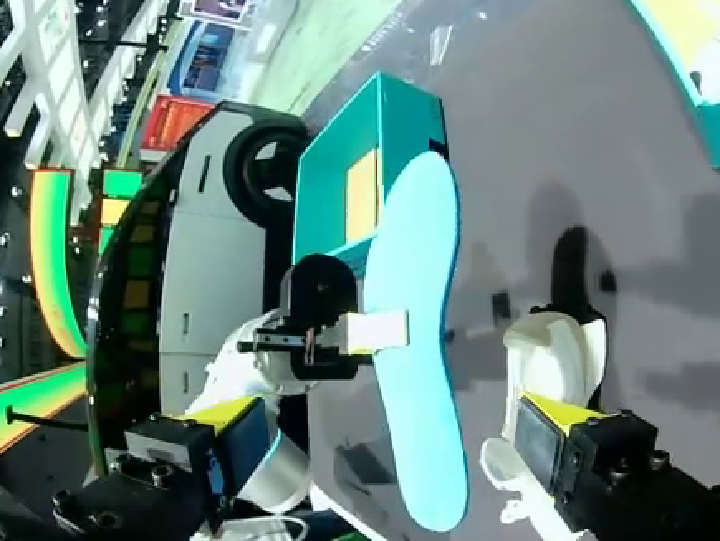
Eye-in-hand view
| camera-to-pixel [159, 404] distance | 2.21m |
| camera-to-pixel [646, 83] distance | 0.26m |
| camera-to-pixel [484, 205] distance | 0.50m |
